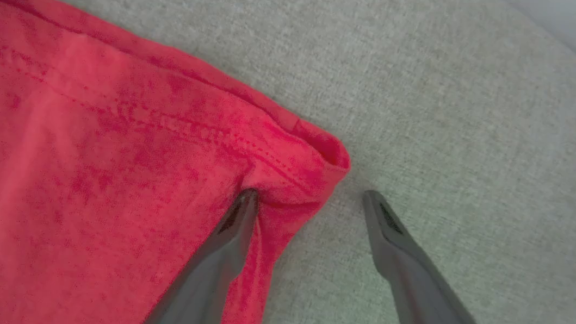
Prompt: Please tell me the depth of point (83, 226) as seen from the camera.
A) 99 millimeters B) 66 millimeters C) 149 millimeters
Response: A

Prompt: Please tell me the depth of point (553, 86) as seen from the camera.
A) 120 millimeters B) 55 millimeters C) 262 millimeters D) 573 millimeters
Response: A

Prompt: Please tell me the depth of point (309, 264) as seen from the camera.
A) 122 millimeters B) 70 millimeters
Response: A

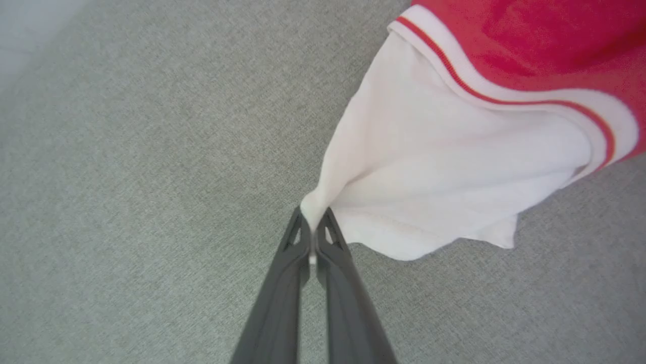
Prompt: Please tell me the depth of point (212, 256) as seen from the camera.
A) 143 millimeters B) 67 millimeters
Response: A

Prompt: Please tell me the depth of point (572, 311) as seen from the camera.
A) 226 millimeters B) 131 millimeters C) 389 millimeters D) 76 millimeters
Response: B

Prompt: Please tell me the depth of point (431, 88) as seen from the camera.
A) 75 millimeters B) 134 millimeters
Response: B

